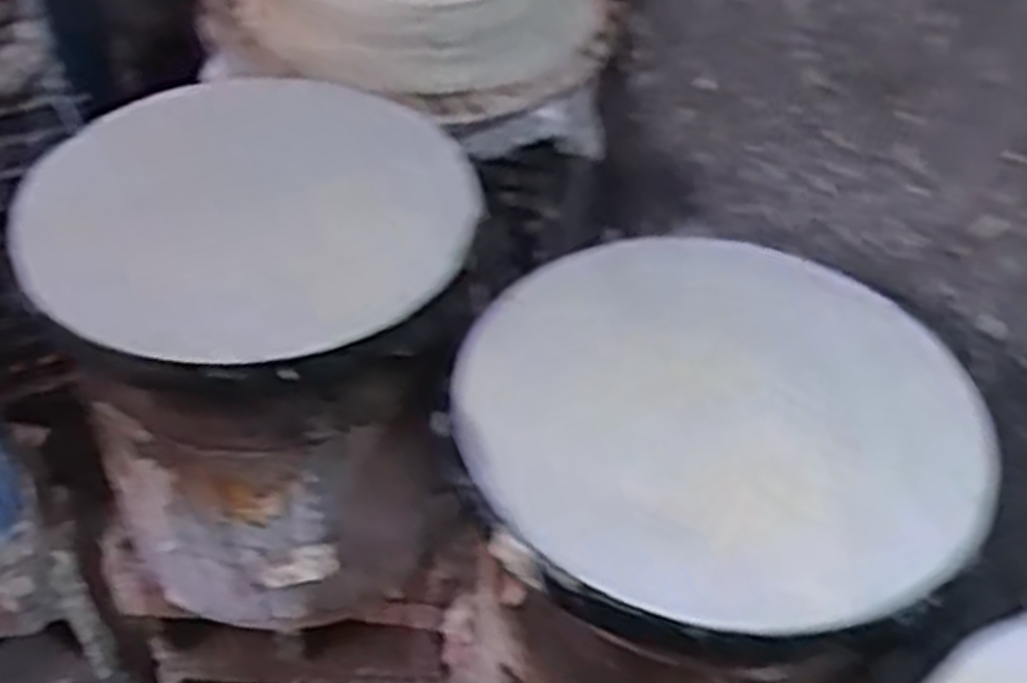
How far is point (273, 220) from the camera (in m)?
0.916
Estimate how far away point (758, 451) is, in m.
0.785
